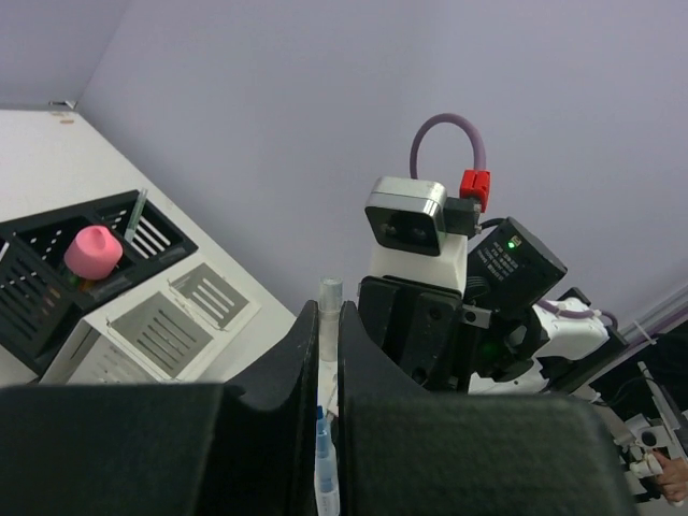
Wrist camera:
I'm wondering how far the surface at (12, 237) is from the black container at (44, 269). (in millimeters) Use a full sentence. The surface at (12, 237) lies at a distance from the black container at (44, 269) of about 38 millimeters.
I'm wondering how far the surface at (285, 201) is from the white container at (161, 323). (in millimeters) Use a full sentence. The surface at (285, 201) lies at a distance from the white container at (161, 323) of about 396 millimeters.
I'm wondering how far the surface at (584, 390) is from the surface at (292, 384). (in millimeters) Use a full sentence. The surface at (584, 390) lies at a distance from the surface at (292, 384) of about 864 millimeters.
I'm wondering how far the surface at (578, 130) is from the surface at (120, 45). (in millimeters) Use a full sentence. The surface at (578, 130) lies at a distance from the surface at (120, 45) of about 813 millimeters.
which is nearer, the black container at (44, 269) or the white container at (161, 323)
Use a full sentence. Of the black container at (44, 269) and the white container at (161, 323), the shallower in depth is the black container.
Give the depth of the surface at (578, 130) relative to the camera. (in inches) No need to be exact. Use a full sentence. From where the picture was taken, the surface at (578, 130) is about 25 inches away.
